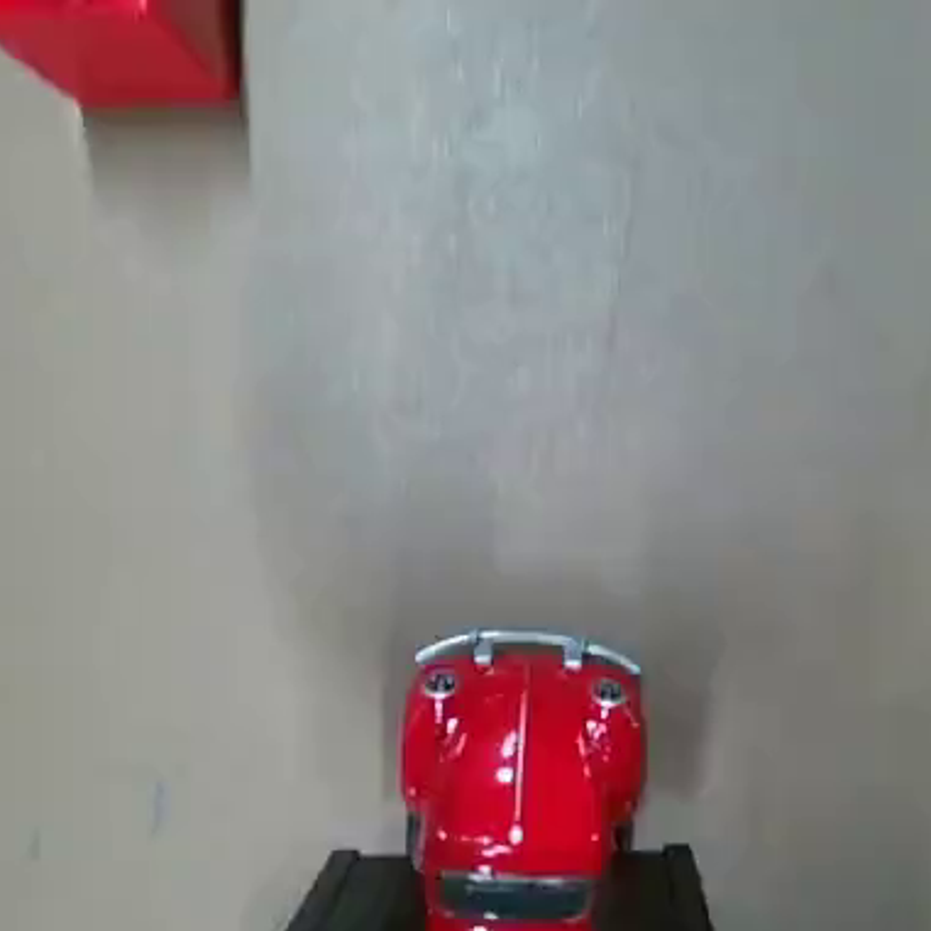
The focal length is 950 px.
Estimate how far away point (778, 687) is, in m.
0.194
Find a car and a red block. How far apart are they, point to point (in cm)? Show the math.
Car: pixel (521, 768), depth ≈ 14.3 cm
Red block: pixel (118, 54), depth ≈ 16.1 cm
Gap across the image ≈ 13.8 cm
Depth gap = 16.1 - 14.3 = 1.8 cm
Distance = sqrt(gap across the image^2 + depth gap^2) = sqrt(13.8^2 + 1.8^2) = 13.9 cm
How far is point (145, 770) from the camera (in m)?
0.197
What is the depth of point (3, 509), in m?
0.191
